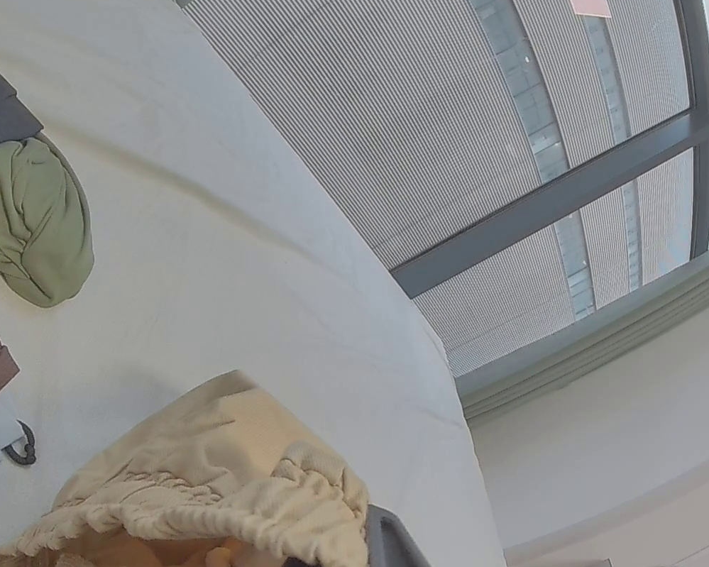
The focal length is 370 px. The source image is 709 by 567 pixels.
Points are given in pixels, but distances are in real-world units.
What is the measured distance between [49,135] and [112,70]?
0.685 ft

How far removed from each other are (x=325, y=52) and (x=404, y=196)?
59.3 cm

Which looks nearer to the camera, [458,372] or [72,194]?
[72,194]

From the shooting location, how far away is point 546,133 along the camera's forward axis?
129.5 cm

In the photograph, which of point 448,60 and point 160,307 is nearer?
point 160,307

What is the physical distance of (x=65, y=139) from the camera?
291mm

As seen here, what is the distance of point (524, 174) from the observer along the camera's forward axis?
1.40m

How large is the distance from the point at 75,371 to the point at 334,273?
637 millimetres

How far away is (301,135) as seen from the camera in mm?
1204

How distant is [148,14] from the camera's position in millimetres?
600

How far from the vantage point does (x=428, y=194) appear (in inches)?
55.45

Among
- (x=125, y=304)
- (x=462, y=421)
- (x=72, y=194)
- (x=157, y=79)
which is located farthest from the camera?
(x=462, y=421)

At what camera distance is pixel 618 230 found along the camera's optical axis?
59.12 inches

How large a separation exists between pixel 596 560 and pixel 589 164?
223.7 cm

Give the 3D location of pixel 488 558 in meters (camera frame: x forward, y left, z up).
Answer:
(0.790, -0.366, -0.725)

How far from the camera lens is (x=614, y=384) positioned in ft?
5.79

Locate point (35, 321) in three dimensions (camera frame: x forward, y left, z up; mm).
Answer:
(204, 223, -21)

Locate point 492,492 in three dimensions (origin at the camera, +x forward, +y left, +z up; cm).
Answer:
(176.8, -77.7, -114.3)

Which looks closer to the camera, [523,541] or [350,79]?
[350,79]

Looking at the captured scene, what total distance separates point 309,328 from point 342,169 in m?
0.87

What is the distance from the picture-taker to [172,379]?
28.9 cm

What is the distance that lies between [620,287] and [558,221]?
699 mm

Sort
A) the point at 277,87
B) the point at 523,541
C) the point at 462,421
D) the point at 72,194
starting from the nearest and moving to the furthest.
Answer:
the point at 72,194 < the point at 277,87 < the point at 462,421 < the point at 523,541
